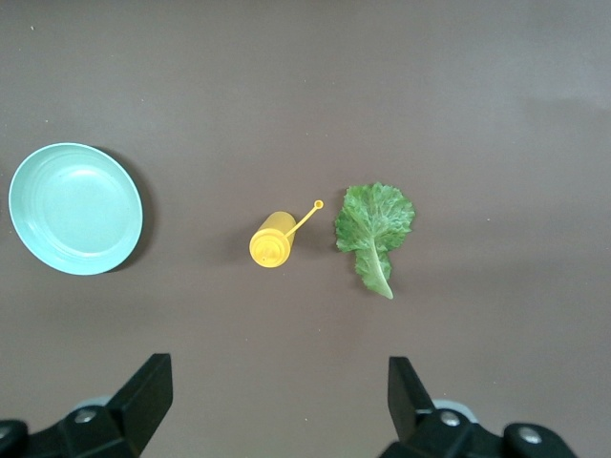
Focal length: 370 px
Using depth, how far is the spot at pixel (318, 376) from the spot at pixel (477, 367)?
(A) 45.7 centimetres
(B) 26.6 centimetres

(B)

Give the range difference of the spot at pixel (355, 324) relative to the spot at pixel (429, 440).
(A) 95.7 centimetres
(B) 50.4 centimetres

(B)

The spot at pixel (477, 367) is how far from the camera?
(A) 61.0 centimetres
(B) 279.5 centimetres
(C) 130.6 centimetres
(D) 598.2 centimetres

(A)

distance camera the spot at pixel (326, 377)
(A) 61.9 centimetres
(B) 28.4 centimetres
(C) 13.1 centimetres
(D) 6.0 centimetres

(A)

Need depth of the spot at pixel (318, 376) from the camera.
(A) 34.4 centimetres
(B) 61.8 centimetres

(B)

